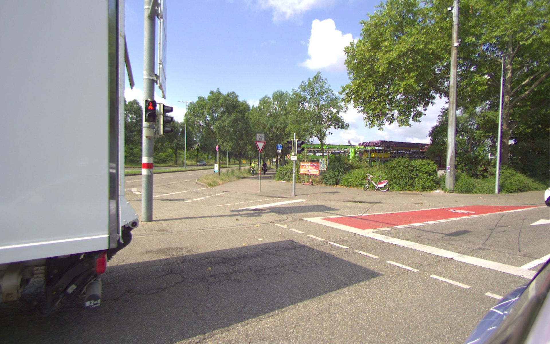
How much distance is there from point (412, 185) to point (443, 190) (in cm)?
177

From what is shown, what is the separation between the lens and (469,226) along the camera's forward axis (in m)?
7.89

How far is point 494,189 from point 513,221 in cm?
1195

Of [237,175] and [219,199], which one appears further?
[237,175]

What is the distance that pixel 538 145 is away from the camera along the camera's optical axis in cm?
2392

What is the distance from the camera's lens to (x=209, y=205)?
11730mm

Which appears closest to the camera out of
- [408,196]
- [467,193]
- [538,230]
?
[538,230]

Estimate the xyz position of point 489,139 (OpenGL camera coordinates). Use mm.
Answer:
(15970, 2091, -20825)

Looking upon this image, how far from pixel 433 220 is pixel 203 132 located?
878 inches

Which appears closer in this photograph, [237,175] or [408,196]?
[408,196]

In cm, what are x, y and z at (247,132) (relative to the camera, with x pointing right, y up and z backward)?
(-263, 381, -3155)

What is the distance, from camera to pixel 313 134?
20.2 metres

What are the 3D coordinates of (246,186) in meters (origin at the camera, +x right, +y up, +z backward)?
(-1.87, -1.31, -21.47)

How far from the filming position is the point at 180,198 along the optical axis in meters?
13.9

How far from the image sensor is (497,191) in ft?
59.7

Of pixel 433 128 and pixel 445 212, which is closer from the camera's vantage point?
pixel 445 212

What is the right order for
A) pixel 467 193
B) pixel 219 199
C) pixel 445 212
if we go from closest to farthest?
pixel 445 212 → pixel 219 199 → pixel 467 193

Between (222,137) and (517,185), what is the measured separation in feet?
73.1

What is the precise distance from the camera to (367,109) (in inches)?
854

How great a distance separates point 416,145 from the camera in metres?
27.8

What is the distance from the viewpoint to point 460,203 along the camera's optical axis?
533 inches

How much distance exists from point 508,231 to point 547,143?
24.5 m

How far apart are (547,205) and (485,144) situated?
708 centimetres
